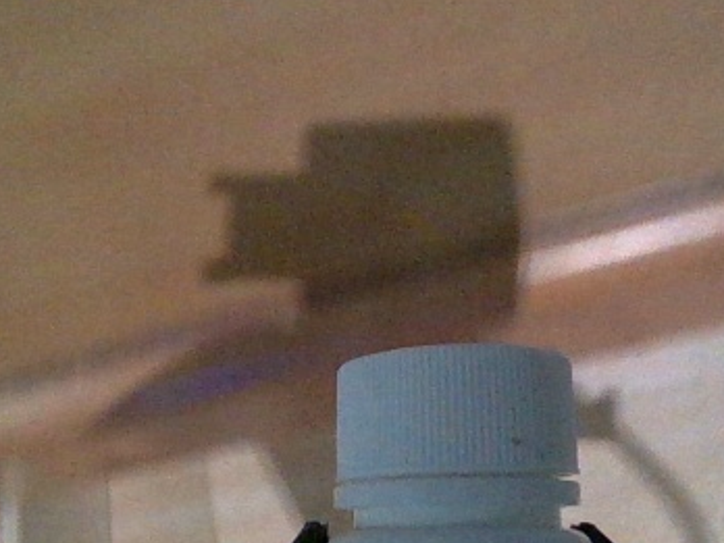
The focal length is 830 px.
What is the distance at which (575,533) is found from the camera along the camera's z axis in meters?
0.082

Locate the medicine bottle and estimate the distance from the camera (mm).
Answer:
(456, 412), 83 mm

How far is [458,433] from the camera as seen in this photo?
0.082m

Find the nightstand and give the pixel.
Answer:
(28, 71)

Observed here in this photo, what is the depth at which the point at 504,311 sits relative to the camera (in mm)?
198

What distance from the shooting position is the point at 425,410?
0.083 metres

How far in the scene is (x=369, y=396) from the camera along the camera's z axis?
87 millimetres
